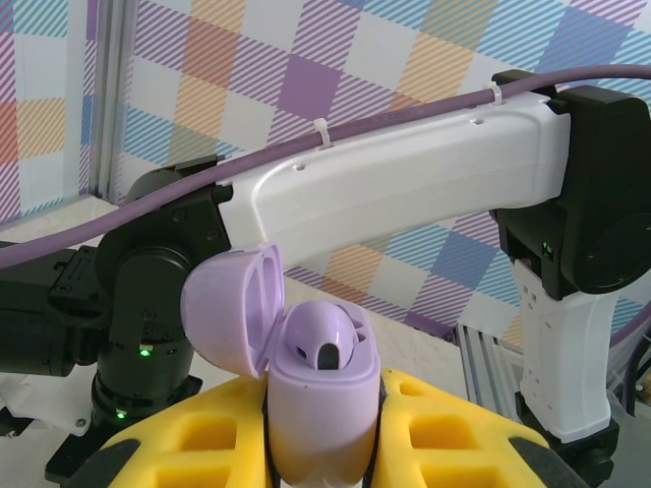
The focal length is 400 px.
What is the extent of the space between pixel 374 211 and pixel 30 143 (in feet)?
2.052

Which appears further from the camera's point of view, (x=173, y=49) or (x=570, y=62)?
(x=173, y=49)

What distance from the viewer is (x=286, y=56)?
2.083 feet

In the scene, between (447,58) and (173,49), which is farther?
(173,49)

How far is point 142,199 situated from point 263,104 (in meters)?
0.537

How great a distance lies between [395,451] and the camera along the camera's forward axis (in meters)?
0.058

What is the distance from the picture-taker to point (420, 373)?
587 millimetres

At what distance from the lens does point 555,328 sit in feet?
0.957

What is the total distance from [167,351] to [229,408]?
175mm

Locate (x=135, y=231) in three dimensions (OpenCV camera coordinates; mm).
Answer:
(-85, -6, 183)

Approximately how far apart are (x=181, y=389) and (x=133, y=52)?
0.633 metres

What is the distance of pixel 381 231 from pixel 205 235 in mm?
92

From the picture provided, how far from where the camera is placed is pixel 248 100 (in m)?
0.674

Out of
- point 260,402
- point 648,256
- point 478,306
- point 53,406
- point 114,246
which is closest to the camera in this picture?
point 260,402

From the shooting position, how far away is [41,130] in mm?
612

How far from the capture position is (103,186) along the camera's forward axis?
76.9cm

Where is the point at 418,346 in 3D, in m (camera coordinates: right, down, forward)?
(0.160, 0.163, 0.645)

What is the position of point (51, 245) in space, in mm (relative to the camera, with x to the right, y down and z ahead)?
(-124, 0, 182)

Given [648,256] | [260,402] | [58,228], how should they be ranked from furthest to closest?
1. [58,228]
2. [648,256]
3. [260,402]

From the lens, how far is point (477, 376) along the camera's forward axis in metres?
0.624

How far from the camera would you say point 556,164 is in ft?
0.685

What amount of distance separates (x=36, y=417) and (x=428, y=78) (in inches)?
24.21

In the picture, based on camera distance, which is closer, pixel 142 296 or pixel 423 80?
pixel 142 296
